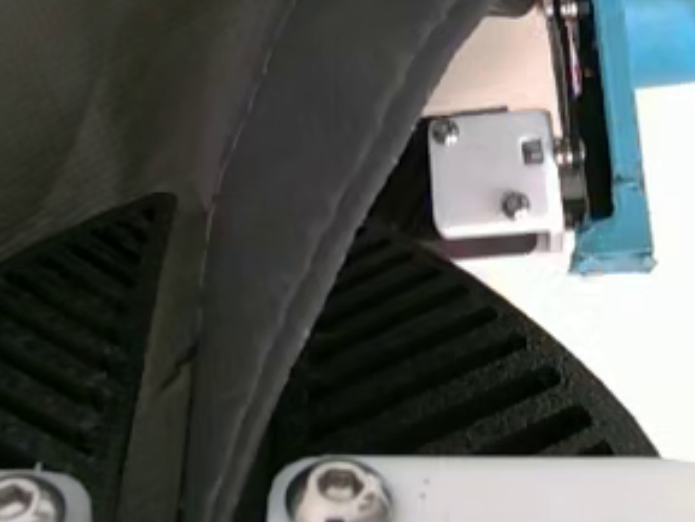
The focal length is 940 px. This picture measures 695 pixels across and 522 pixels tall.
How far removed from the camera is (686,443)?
424 millimetres

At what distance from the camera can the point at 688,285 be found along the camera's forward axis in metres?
0.427

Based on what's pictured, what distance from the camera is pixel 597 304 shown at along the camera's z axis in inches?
15.76

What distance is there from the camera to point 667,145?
0.422m
